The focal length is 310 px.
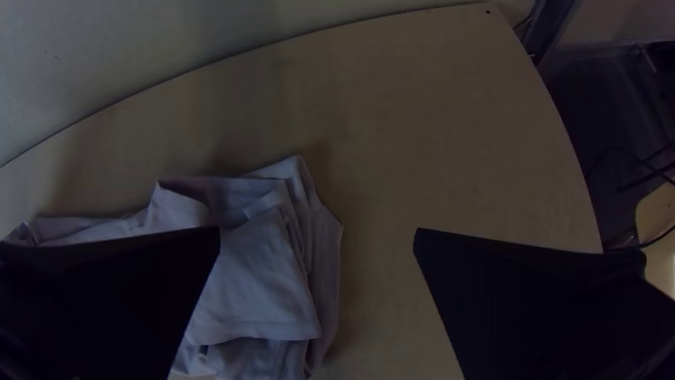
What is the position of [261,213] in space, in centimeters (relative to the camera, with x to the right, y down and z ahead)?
(-7.3, 2.4, 29.1)

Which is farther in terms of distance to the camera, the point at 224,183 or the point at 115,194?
the point at 115,194

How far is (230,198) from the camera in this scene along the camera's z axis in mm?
313

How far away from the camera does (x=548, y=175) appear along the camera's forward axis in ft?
0.929

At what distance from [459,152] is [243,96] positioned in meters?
0.255

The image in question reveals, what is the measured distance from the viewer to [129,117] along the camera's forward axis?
0.374 meters

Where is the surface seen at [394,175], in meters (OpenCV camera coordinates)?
(0.056, -0.013, 0.307)

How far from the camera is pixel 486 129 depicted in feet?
0.999

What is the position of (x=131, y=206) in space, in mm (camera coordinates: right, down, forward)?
(-262, 28, 337)

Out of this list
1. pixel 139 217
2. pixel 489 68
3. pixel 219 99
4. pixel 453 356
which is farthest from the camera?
pixel 219 99

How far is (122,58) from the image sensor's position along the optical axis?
329 mm

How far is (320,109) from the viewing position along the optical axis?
1.097 feet

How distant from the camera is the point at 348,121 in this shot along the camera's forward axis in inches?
12.85

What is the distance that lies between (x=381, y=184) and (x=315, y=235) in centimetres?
8.2

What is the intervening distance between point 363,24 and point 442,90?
0.443 feet

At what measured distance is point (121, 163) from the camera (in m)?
0.355

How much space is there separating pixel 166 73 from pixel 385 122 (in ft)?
1.059

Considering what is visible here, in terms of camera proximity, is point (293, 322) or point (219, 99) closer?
point (293, 322)

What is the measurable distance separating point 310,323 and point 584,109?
2.689ft

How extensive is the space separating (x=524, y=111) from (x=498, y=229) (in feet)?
0.457

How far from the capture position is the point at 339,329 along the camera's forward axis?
279 millimetres

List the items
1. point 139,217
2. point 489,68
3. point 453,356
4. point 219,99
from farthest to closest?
point 219,99
point 489,68
point 139,217
point 453,356

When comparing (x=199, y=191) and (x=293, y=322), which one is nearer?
(x=293, y=322)
